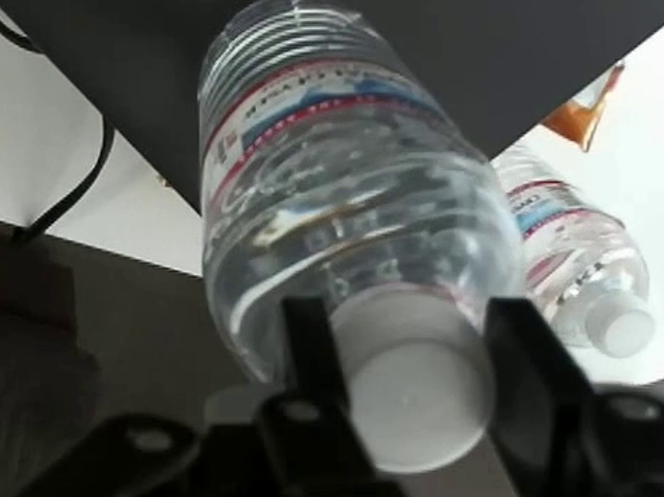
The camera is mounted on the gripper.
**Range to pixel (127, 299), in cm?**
144.1 centimeters.

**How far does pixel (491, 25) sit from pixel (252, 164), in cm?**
roughly 18.8 centimeters

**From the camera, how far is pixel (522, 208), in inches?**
It's about 20.1 inches away.

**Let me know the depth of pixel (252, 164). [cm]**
Its depth is about 20.8 centimeters.

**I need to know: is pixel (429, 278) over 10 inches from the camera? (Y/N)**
N

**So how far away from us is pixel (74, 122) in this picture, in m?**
Approximately 0.555 meters.

